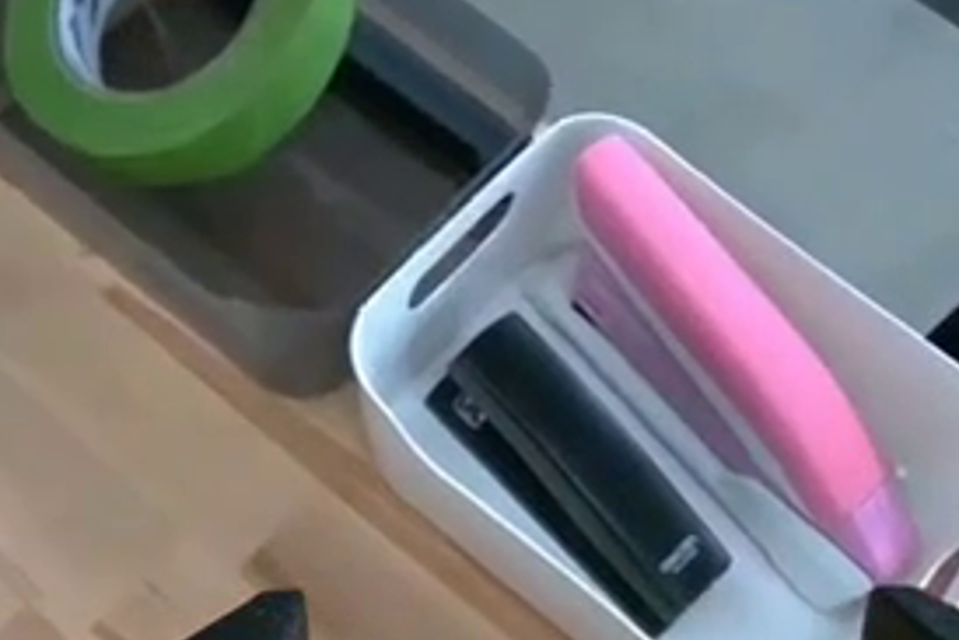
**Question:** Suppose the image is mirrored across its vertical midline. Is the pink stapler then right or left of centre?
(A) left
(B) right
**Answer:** (A) left

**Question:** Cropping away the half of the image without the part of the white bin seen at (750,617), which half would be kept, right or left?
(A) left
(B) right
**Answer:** (B) right

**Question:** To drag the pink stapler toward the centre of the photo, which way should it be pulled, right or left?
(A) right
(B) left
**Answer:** (B) left

